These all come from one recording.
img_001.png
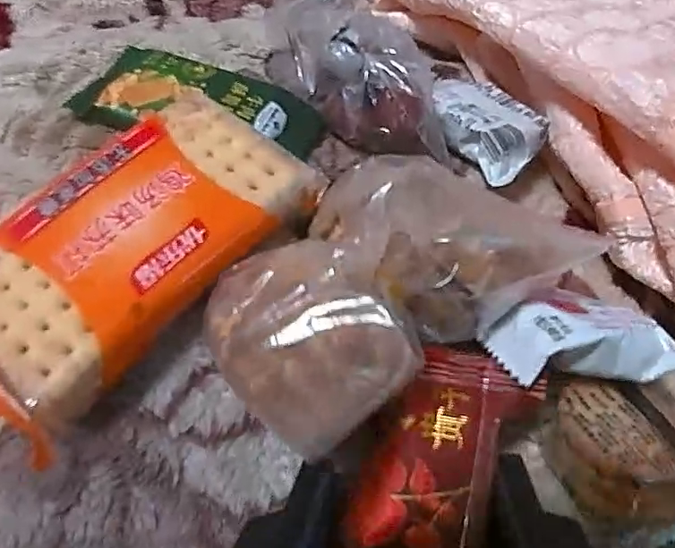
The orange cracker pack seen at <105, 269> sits 134 millimetres from the camera.
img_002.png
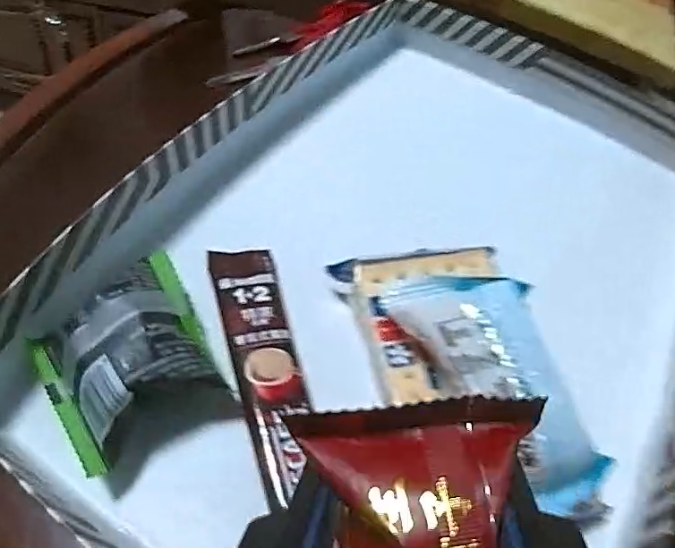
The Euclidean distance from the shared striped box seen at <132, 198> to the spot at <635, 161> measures 271 millimetres.
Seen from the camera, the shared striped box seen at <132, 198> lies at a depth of 206 millimetres.
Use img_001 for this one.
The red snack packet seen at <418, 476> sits 108 millimetres from the camera.
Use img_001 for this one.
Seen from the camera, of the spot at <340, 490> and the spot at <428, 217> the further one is the spot at <428, 217>.
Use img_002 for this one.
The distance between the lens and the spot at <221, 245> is 224 millimetres.
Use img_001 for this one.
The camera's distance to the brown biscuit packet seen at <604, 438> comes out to 128 millimetres.
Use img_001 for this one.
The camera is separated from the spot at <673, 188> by 190 millimetres.
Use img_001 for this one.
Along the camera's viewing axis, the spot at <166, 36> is 235 millimetres out.
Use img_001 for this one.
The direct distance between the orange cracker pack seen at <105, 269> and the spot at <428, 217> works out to 85 millimetres.
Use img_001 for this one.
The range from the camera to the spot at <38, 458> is 111 millimetres.
